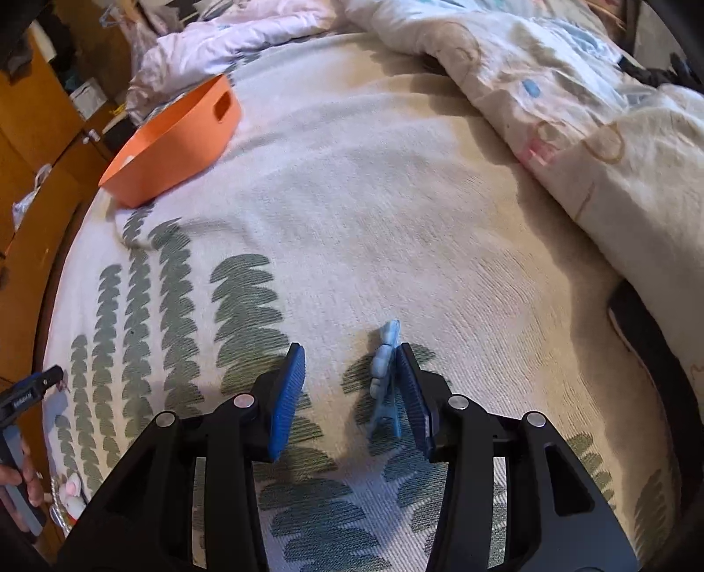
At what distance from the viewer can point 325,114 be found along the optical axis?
0.236 metres

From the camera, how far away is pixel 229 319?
0.500ft

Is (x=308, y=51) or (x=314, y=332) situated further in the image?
(x=308, y=51)

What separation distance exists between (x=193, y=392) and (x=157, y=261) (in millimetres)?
139

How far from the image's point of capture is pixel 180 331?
0.533 ft

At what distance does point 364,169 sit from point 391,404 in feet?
0.513

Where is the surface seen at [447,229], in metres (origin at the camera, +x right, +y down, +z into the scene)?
(0.061, -0.033, 0.158)

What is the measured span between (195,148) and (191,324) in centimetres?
17.8

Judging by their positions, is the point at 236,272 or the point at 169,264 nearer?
the point at 236,272

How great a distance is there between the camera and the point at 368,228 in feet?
0.563

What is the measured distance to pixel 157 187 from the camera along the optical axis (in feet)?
0.803

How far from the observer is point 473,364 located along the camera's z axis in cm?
11.8

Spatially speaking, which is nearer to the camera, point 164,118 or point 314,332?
point 314,332

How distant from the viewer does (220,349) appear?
5.64 inches

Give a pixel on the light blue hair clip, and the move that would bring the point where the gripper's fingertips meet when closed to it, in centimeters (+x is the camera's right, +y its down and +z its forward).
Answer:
(385, 374), offset (1.6, 0.4, -1.4)

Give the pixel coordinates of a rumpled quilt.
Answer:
(594, 132)

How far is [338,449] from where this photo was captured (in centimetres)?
10.6

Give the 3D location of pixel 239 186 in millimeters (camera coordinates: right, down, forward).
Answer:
(-90, -80, 205)

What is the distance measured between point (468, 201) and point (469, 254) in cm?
4.2
